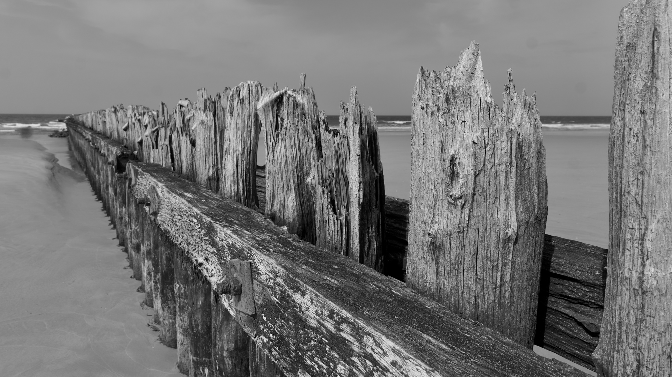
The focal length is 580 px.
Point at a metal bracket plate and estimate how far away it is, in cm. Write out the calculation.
Location: (245, 284)
Edge pixels: (238, 260), (247, 314)
Size in pixels = sqrt((247 - 238)^2 + (314 - 260)^2) = 55 px
Real size: about 19.0 cm
Depth = focal length * real size / size in pixels = 580 * 19.0 / 55 = 200.4 cm
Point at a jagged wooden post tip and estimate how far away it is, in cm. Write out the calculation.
Location: (476, 197)
Edge pixels: (462, 52), (492, 326)
Size in pixels = sqrt((492 - 462)^2 + (326 - 52)^2) = 276 px
Real size: about 73.4 cm
Depth = focal length * real size / size in pixels = 580 * 73.4 / 276 = 154.2 cm
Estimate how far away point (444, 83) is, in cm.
157.4
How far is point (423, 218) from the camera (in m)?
1.63
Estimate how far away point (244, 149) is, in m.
2.76
